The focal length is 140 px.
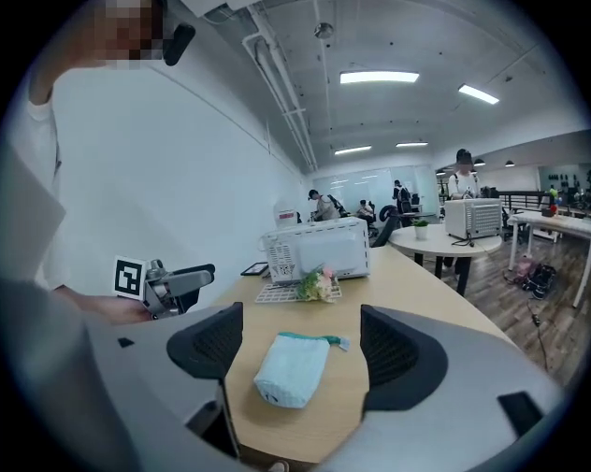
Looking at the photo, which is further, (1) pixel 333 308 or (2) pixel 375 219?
(2) pixel 375 219

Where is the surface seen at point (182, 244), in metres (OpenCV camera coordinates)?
(-0.591, 0.043, 0.629)

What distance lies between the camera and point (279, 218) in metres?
1.964

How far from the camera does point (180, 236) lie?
624mm

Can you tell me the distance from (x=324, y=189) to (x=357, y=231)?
17.755 ft

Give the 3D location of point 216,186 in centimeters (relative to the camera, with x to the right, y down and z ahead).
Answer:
(-58.2, -36.6, 93.5)

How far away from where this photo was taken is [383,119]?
338.4 cm

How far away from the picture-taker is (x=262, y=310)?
0.499 m

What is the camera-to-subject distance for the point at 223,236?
953mm

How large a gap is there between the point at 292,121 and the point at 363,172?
3994mm

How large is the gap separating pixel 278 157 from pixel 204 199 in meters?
2.129

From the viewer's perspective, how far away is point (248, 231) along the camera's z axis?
4.200 ft

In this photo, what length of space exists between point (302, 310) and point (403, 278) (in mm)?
445

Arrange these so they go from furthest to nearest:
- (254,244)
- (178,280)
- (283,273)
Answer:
(254,244) > (283,273) > (178,280)

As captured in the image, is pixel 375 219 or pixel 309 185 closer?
pixel 375 219

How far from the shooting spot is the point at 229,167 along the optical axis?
1.101 metres

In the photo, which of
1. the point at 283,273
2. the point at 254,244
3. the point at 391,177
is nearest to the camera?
the point at 283,273

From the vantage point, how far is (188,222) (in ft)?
2.232

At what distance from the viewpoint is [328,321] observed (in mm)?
390

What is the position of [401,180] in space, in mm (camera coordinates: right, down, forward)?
(4214, -2207, 4639)

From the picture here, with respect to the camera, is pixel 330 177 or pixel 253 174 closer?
pixel 253 174

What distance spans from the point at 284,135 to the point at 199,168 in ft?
11.225

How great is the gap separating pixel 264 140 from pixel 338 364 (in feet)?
8.193
